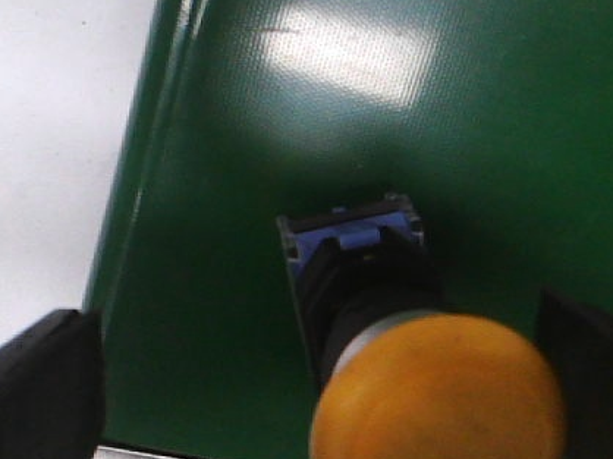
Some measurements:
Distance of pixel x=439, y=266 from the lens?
The depth is 17.7 cm.
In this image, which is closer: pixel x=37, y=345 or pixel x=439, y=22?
Pixel x=37, y=345, I think.
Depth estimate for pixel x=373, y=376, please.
It's roughly 10.3 cm from the lens.
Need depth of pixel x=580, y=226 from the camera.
Roughly 17.8 cm.
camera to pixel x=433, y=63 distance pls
It's about 16.2 cm away.
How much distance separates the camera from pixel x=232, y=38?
Close to 15.6 cm.
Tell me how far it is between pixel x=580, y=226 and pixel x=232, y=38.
9.6 cm or so.
